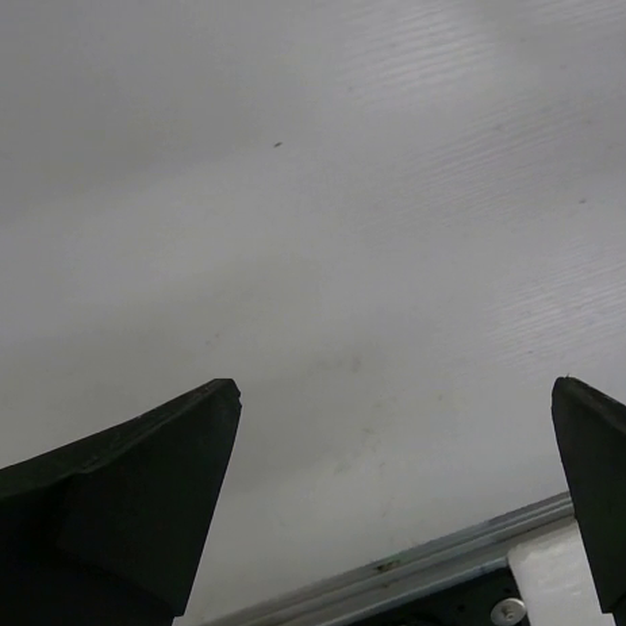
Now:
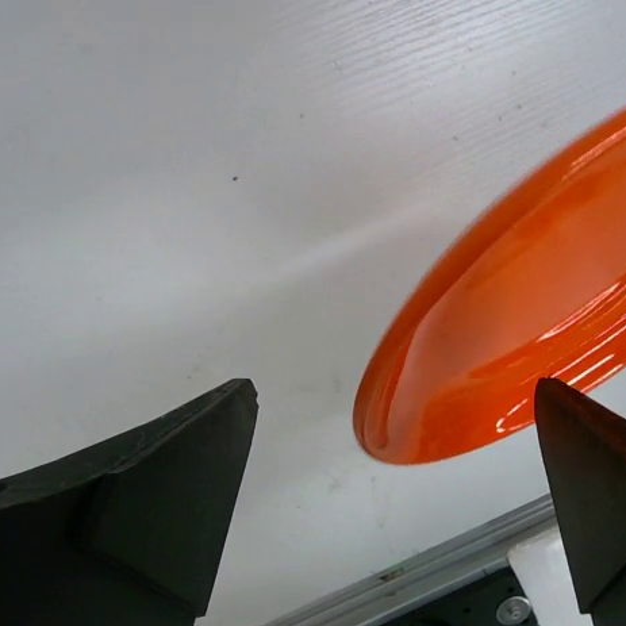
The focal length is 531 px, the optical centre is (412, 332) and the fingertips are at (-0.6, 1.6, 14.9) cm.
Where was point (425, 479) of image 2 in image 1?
[433, 470]
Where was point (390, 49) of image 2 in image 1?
[446, 30]
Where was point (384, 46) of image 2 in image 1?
[440, 27]
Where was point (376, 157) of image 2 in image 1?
[419, 138]
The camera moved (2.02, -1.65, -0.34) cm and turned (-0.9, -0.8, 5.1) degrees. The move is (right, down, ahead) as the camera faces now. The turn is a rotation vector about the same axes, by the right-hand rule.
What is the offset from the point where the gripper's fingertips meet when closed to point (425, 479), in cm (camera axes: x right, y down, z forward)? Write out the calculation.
Match in image 1: (433, 470)
Lens distortion: small
With the camera's turn undone = (433, 470) rotated by (0.9, 0.8, -5.1) degrees = (452, 459)
Parallax in x = 452 − 425 = 27 px
Pixels from centre = 452 − 412 = 40 px
Depth = (focal length × move right − pixels from centre × move ahead) / parallax = (531 × 2.02 − 40 × (-0.34)) / 27 = (1072.62 − (-13.6)) / 27 = 1086.22 / 27 = 40.2 cm
Right of the camera = (x − centre x) × depth / focal length = (425 − 412) × 40.2 / 531 = 1.0 cm
Down from the camera = (y − centre y) × depth / focal length = (479 − 332) × 40.2 / 531 = 11.1 cm
From the fingertips = (right, down, depth) − fingertips = (1.0, 11.1, 40.2) − (-0.6, 1.6, 14.9) = (1.6, 9.5, 25.3) cm
If I closed now, would that point be between the fingertips? no
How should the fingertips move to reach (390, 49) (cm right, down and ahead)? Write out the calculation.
Match in image 1: (446, 30)
Lens distortion: small
With the camera's turn undone = (446, 30) rotated by (0.9, 0.8, -5.1) degrees = (426, 16)
Parallax in x = 426 − 390 = 36 px
Pixels from centre = 426 − 412 = 14 px
Depth = (focal length × move right − pixels from centre × move ahead) / parallax = (531 × 2.02 − 14 × (-0.34)) / 36 = (1072.62 − (-4.76)) / 36 = 1077.38 / 36 = 29.9 cm
Right of the camera ≈ -1.2 cm
Down from the camera ≈ -16.1 cm
From the fingertips = (right, down, depth) − fingertips = (-1.2, -16.1, 29.9) − (-0.6, 1.6, 14.9) = (-0.6, -17.7, 15.0) cm
If I closed now, would that point be between the fingertips? no
